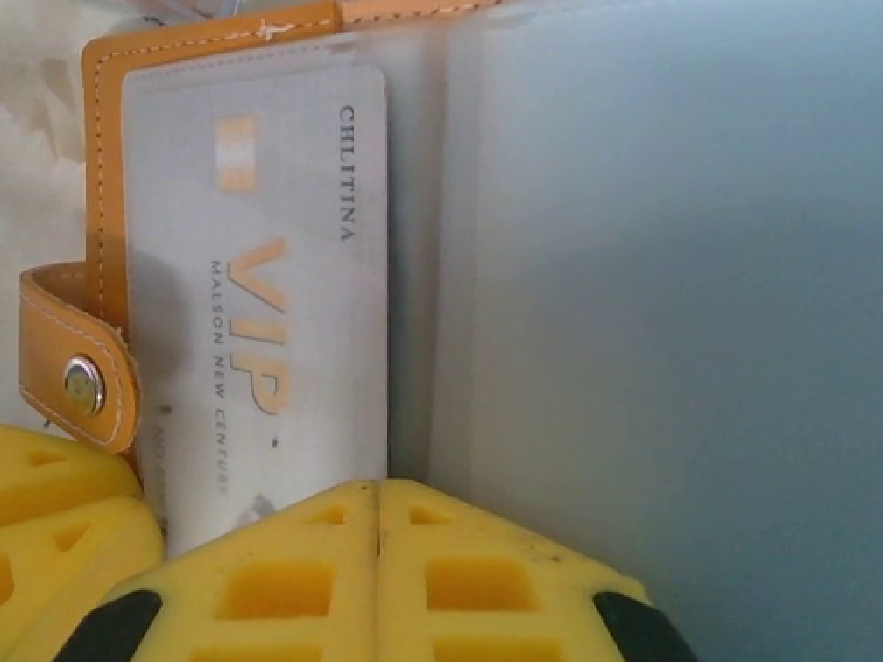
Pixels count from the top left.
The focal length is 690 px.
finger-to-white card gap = 5.1 centimetres
